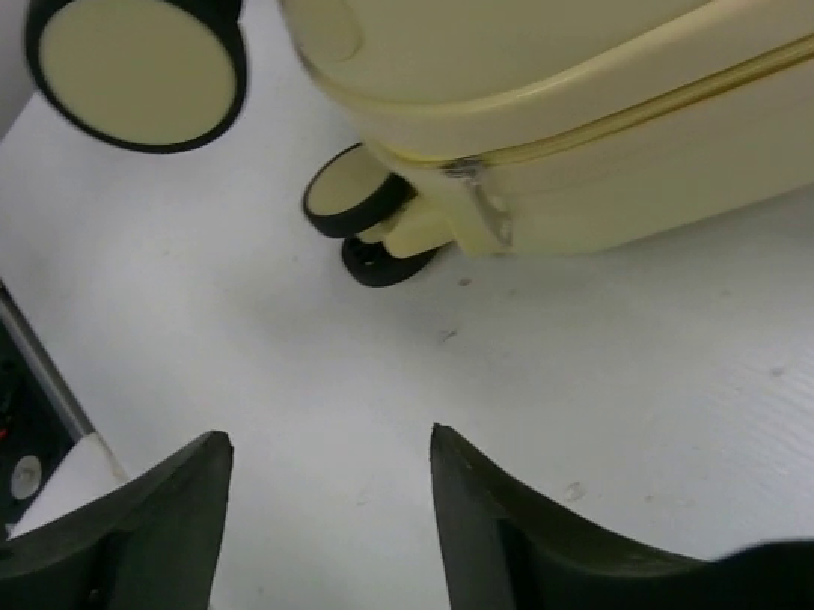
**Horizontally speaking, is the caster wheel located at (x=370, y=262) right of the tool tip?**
yes

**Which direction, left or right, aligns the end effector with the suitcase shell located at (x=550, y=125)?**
right

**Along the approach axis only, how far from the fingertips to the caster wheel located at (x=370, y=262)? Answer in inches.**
6.0 in

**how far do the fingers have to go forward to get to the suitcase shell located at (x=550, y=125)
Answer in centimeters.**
6.3 cm

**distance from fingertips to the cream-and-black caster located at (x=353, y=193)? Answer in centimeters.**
14.7 cm

